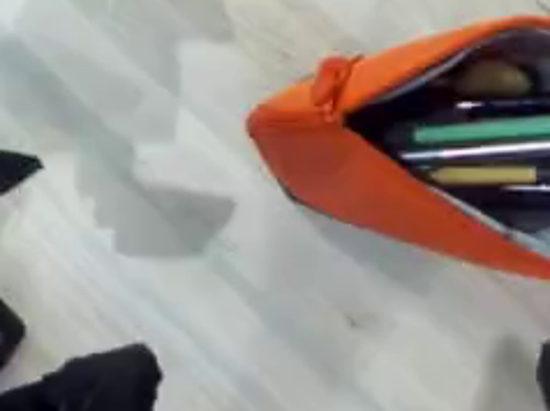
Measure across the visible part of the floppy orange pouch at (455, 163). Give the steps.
Physical size ≈ 11.2 cm
Edge pixels: (438, 250), (484, 23)
Size in the image = √((484 - 438)² + (250 - 23)²) = 232 px
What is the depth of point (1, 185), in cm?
37.5
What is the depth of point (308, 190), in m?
0.48
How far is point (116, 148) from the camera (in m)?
0.57
